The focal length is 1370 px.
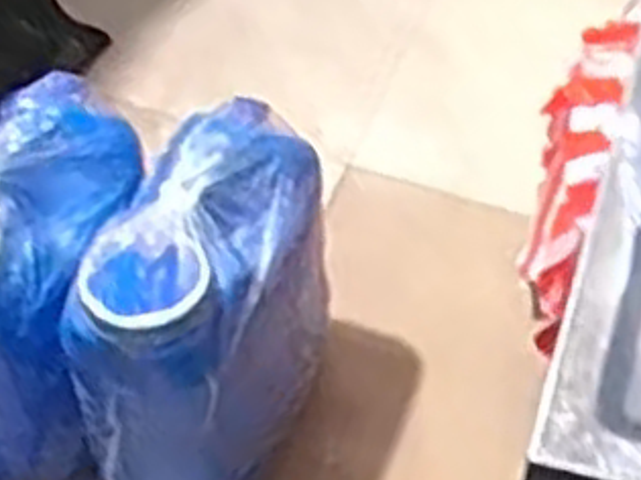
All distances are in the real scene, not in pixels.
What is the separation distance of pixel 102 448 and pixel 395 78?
832 millimetres

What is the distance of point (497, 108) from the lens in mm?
1981

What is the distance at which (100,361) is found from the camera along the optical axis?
1.314 metres

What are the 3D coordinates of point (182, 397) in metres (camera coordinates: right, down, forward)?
(-0.132, 0.151, 1.321)

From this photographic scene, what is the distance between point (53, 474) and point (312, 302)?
336 mm

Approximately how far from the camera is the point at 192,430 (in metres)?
1.364

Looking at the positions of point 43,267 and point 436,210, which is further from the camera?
point 436,210

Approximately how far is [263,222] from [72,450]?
0.341 meters

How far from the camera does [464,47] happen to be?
2.055 metres

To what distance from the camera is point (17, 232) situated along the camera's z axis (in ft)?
4.377

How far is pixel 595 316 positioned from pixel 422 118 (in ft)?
4.463

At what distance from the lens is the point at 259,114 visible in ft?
4.586

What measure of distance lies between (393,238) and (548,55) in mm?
384

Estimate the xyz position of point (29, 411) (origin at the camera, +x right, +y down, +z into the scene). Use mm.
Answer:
(-299, 177, 1431)

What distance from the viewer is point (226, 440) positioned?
1.405 metres

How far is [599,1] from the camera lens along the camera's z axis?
1.951 m

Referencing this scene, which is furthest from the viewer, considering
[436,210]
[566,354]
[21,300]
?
[436,210]

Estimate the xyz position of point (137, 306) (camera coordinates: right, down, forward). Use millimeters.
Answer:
(-167, 60, 1263)

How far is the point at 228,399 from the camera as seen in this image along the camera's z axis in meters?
1.352

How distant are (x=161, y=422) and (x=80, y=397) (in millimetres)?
91

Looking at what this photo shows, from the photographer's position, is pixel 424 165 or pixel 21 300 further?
pixel 424 165

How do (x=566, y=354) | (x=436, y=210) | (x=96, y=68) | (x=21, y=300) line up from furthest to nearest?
1. (x=96, y=68)
2. (x=436, y=210)
3. (x=21, y=300)
4. (x=566, y=354)

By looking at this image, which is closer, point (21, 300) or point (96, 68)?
point (21, 300)
